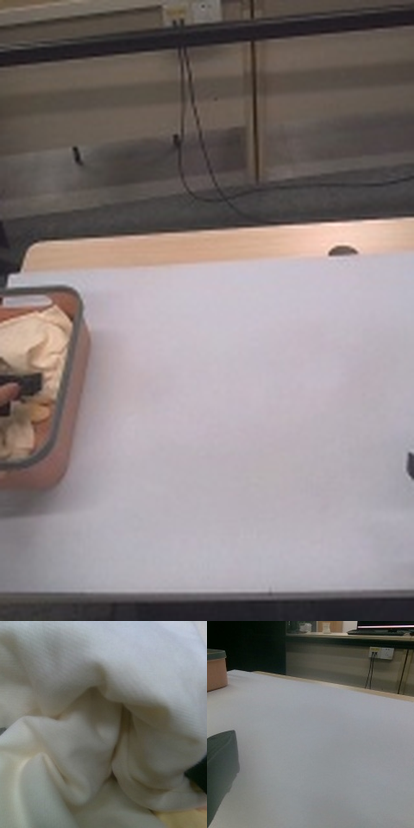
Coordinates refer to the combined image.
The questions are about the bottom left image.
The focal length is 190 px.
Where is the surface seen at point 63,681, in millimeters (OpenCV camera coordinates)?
(-15, -17, 70)

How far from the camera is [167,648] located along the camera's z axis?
2.91 inches

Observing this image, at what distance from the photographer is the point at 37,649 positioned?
68 millimetres

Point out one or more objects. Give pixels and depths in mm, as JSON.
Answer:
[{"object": "cream cloth", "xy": [75, 719], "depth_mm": 79}]

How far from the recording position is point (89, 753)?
0.08 metres

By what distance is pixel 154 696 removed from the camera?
67mm

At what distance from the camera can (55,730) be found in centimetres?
7.7

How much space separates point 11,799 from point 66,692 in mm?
46

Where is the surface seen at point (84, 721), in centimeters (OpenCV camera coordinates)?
(-0.8, -0.1, 7.9)

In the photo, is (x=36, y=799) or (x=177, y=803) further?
(x=177, y=803)

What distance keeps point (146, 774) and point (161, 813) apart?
2.7 cm

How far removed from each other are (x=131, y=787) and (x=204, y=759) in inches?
1.29

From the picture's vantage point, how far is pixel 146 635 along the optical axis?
0.07 meters

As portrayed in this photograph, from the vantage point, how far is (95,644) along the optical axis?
0.217 feet

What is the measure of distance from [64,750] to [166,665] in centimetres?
5.0

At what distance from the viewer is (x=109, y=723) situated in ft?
0.27
